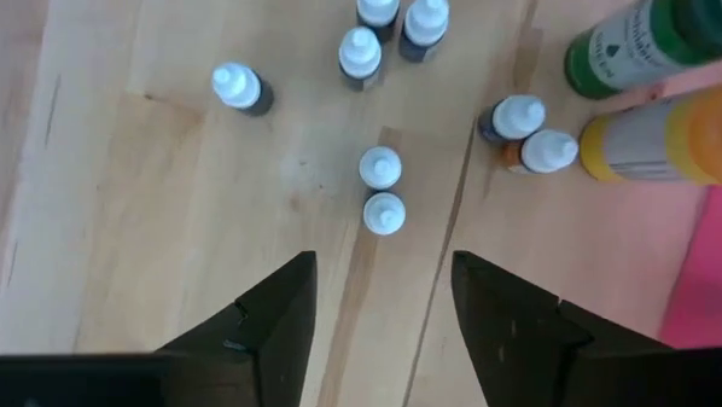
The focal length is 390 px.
### Looking at this photo, what's the depth of the point at x=460, y=315?
0.100 m

### At what distance from the camera does the point at x=157, y=333 appear?
0.204 m

### From this vantage point, how far off is the point at x=230, y=335?
0.061 m

